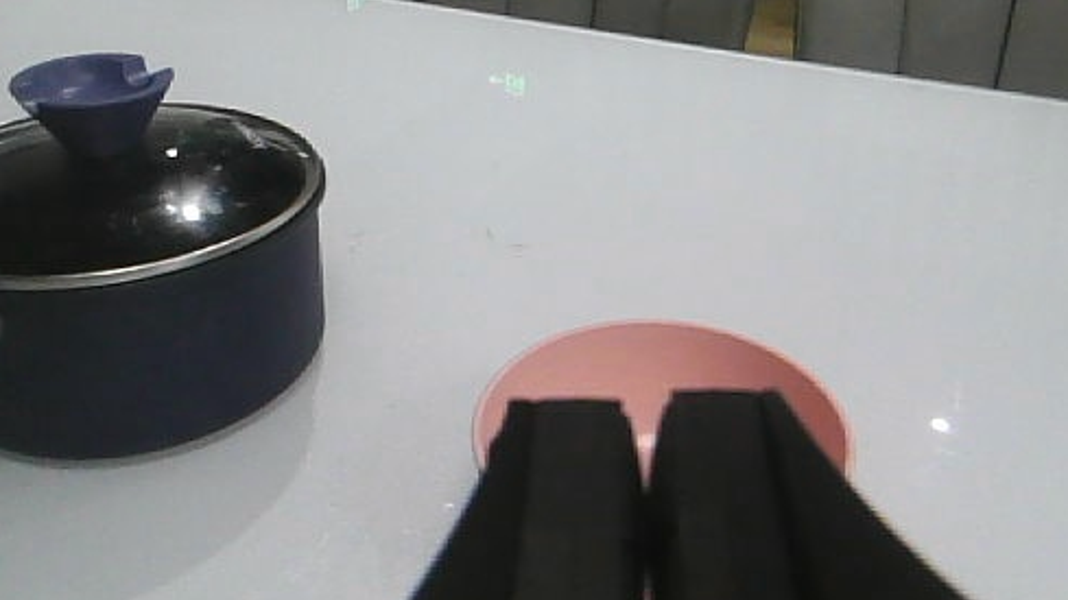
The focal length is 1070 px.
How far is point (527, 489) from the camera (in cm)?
10.0
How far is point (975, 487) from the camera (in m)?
0.45
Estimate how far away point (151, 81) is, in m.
0.45
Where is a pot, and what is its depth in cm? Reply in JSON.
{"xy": [125, 245], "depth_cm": 41.3}
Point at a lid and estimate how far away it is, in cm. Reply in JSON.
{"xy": [27, 212], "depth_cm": 43.2}
